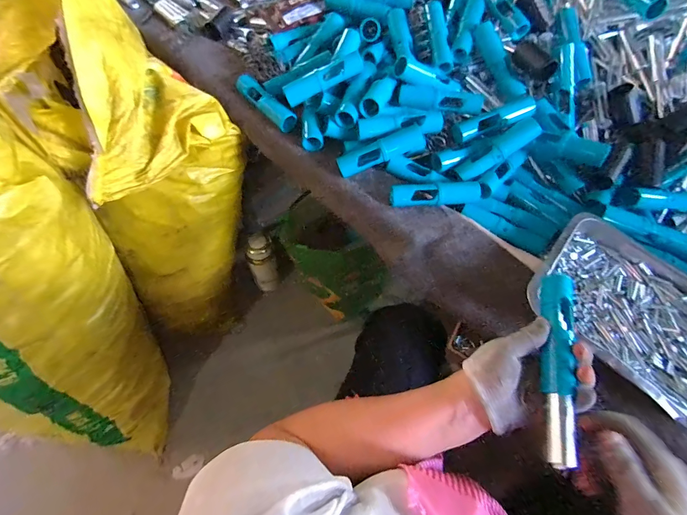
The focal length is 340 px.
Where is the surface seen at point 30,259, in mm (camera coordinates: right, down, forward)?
(-373, 3, 411)

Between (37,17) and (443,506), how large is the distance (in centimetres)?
80.8

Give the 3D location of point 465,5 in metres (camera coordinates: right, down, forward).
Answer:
(0.205, -0.424, 0.580)

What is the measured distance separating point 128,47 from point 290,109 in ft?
0.858

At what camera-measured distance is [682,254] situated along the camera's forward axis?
1.531 feet

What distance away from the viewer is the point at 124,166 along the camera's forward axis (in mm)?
506

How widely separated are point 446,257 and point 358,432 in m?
0.251

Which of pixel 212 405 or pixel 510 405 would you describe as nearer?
pixel 510 405

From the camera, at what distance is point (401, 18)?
1.800ft

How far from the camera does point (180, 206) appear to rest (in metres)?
0.606

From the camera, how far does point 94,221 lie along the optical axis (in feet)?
1.819

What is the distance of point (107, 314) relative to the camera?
1.937 ft

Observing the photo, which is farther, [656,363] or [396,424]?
[656,363]

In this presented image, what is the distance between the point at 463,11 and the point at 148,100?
522 millimetres

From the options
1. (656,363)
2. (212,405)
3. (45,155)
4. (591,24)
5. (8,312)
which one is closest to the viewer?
(656,363)

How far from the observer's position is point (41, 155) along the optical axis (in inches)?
19.13

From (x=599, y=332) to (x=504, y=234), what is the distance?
0.162 metres

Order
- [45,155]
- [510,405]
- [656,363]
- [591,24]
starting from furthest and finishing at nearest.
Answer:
[591,24] > [45,155] > [656,363] > [510,405]

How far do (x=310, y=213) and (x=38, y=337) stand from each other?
52.9 cm

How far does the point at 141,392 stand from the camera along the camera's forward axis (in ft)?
2.456

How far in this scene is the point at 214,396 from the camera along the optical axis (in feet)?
2.834

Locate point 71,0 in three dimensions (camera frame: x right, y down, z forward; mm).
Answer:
(-382, -361, 484)
